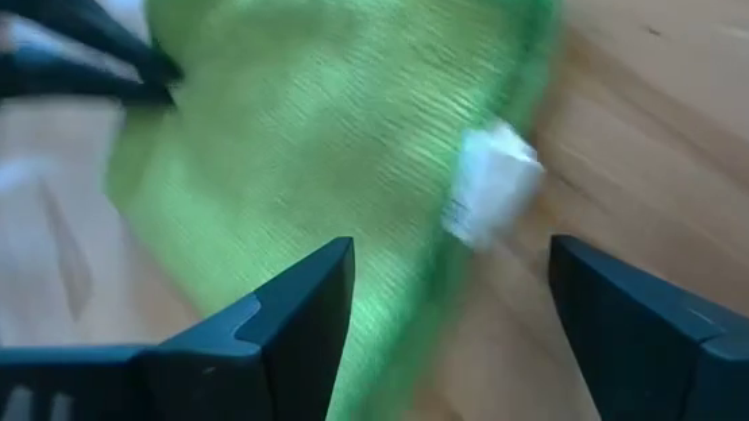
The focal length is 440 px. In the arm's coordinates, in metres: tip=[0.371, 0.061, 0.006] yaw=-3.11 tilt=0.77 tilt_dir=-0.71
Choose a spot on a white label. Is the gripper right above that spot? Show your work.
White label: at (495, 188)
Spot straight below the gripper: (481, 254)
Offset right in the image ≈ 0.007 m
Offset up in the image ≈ 0.018 m
Image right, in the arm's axes = (cos(yaw), sin(yaw)) = (cos(-3.11), sin(-3.11)) = (-1.000, -0.032)
Image up, in the arm's axes = (-sin(yaw), cos(yaw)) = (0.032, -1.000)
Move = offset right × image right + offset up × image up = 0.007 × (-1.000, -0.032) + 0.018 × (0.032, -1.000) = (-0.006, -0.018) m
New position = tip + move = (0.371, 0.061) + (-0.006, -0.018) = (0.365, 0.043) m
Distance to move = √((-0.006)² + (-0.018)²) = 0.019 m
Lined up (within 0.02 m)? 0.019 < 0.02, so yes
